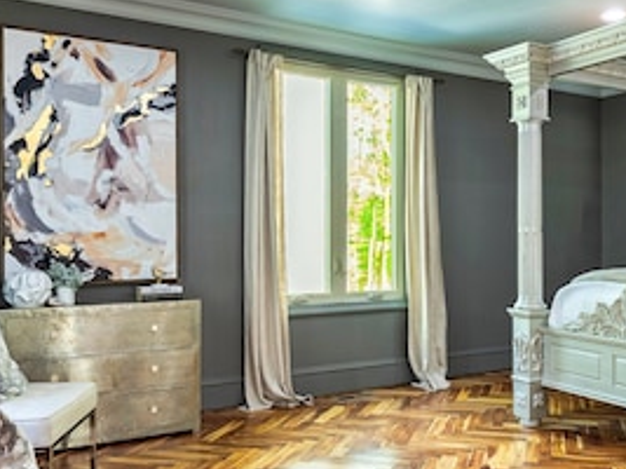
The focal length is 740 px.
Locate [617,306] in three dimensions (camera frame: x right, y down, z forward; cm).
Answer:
(163, 38, 379)

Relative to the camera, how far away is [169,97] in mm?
4625

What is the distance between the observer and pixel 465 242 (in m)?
5.83

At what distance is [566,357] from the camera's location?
4120 millimetres

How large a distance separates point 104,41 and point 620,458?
3.68 metres

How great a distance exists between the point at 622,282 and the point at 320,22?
2535mm

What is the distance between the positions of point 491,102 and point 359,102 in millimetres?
1253

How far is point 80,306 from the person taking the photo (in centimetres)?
421

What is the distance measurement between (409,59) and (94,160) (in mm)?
2425

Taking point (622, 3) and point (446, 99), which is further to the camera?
point (446, 99)

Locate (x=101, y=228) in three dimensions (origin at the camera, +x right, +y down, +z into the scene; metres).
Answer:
(-1.19, -0.04, 4.41)

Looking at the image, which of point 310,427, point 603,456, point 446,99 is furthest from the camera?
point 446,99

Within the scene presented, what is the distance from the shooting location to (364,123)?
5.42 meters

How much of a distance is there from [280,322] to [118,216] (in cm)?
123

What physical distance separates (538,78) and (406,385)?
8.19ft

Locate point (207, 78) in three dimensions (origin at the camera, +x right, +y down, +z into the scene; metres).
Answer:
(-0.66, -1.00, 4.79)

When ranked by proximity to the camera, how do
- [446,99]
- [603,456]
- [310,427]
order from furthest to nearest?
[446,99], [310,427], [603,456]

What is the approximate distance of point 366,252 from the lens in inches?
215

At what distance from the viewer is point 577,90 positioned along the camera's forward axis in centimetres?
631

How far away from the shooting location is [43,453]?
11.0 ft

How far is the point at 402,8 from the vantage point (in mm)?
4506

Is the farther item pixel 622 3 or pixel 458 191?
pixel 458 191
